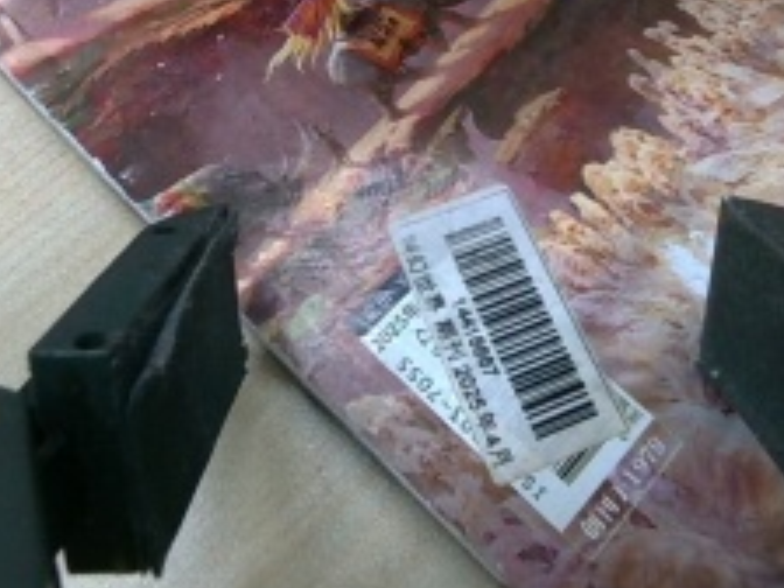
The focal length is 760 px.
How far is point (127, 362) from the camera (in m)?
0.064
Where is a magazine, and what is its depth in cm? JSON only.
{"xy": [491, 26], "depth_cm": 13.3}
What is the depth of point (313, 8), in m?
0.135
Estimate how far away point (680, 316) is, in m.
0.109
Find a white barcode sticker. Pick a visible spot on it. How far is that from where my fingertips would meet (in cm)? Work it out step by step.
Where the fingertips would meet: pixel (481, 250), depth ≈ 11.4 cm
White barcode sticker: pixel (505, 334), depth ≈ 10.8 cm
Forward = object depth − fingertip depth = 10.8 − 11.4 = -0.6 cm
Right of the fingertips ≈ 0.3 cm
Down from the fingertips ≈ 1.1 cm
Straight-line distance = √(forward² + right² + down²) = √((-0.6)² + 0.3² + 1.1²) = 1.3 cm
